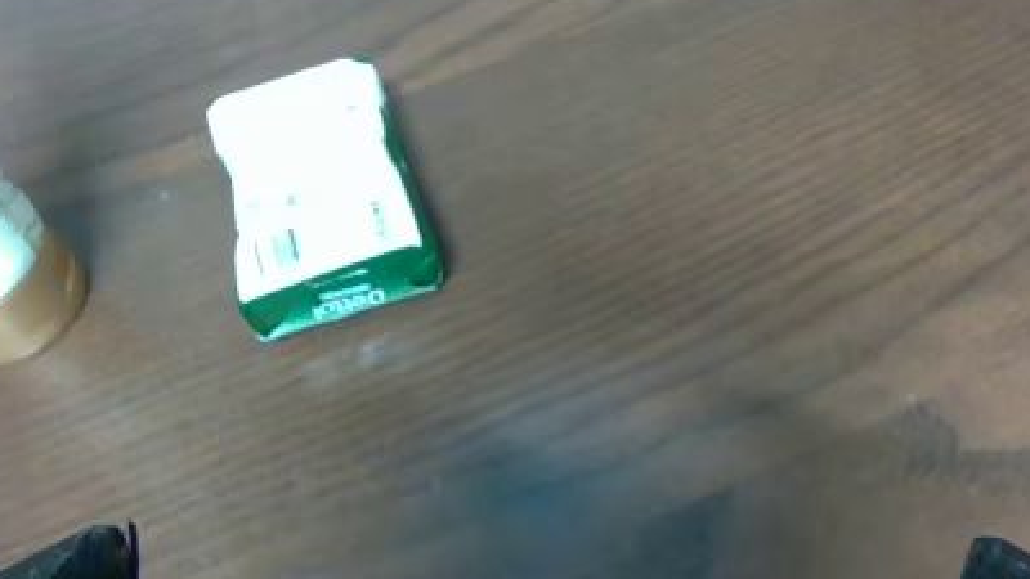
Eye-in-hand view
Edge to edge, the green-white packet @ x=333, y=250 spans 52 mm.
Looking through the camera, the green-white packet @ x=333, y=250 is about 234 mm away.
